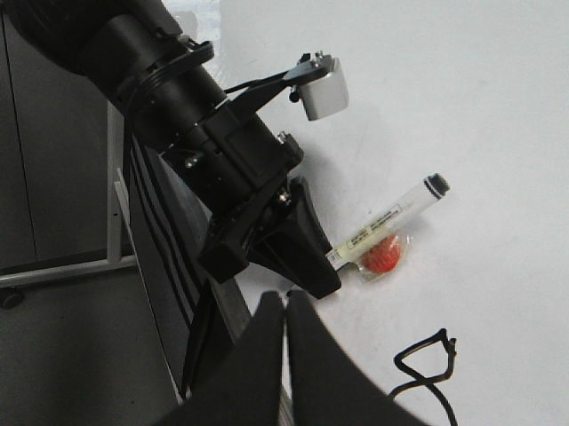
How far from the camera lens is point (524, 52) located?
30.3 centimetres

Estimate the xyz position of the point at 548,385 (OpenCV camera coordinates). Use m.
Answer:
(0.133, 0.093, 0.224)

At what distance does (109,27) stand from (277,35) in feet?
0.801

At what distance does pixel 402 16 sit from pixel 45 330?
1174 mm

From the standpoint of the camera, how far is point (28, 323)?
3.787 ft

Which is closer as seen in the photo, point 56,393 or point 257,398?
point 257,398

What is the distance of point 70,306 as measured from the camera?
119.0 cm

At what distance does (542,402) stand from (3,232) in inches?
43.55

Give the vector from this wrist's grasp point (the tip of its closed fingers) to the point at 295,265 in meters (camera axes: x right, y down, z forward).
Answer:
(0.004, 0.010, 0.173)

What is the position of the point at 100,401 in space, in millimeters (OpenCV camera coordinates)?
(-452, 478, 1060)

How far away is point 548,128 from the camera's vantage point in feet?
0.902

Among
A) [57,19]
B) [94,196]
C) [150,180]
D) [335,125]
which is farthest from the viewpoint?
[94,196]

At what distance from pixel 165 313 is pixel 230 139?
1.680 feet

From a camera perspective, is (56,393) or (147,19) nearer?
(147,19)

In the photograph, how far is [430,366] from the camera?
25.8cm

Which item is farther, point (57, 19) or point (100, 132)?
point (100, 132)

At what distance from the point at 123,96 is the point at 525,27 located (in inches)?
10.85

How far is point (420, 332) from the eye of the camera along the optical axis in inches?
10.55

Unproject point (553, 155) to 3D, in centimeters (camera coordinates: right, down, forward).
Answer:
(16.1, -2.9, 26.7)

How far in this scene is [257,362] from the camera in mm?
80

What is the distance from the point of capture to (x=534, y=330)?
0.776 ft

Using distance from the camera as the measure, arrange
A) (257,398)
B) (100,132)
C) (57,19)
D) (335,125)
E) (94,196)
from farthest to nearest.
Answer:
1. (94,196)
2. (100,132)
3. (335,125)
4. (57,19)
5. (257,398)

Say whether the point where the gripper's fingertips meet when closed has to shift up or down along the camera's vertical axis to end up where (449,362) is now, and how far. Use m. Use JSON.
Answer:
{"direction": "down", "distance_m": 0.060}

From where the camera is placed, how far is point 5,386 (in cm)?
106.3

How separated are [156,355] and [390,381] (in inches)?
39.22

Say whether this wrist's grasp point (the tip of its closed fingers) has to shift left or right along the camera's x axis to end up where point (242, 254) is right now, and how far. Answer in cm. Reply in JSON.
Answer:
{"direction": "left", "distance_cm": 2.5}

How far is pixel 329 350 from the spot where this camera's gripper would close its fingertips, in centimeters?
3.5
